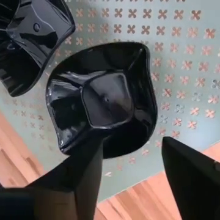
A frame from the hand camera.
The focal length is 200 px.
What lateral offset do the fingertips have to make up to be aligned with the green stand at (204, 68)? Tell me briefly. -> Best guess: 2.1 in right.
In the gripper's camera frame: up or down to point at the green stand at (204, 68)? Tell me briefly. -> Up, as the camera sees it.
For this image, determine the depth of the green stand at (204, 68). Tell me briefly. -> About 5.6 in from the camera.
